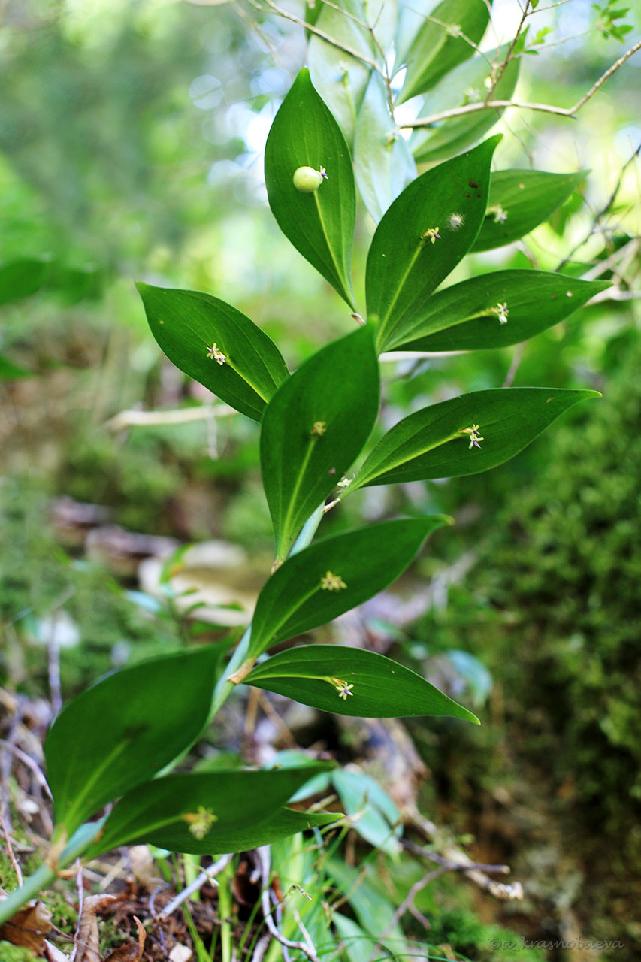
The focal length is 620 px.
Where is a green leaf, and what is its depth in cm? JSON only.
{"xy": [210, 811], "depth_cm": 19.6}
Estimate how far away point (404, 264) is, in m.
0.251
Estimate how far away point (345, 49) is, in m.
0.289
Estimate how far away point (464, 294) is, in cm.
26.3
